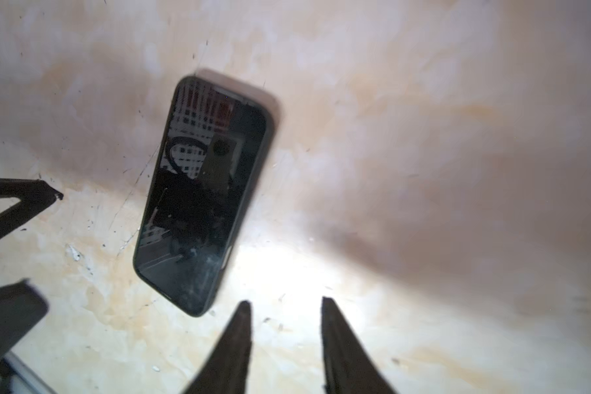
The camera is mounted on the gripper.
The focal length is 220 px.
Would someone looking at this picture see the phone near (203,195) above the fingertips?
Yes.

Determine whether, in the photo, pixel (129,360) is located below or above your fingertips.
Pixel (129,360) appears below the fingertips in the photo.

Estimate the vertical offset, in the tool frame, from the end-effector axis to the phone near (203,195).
Jog 0.7 inches up.

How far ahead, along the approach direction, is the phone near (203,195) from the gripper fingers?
3.0 inches.

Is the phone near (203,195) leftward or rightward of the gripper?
Hmm, left.

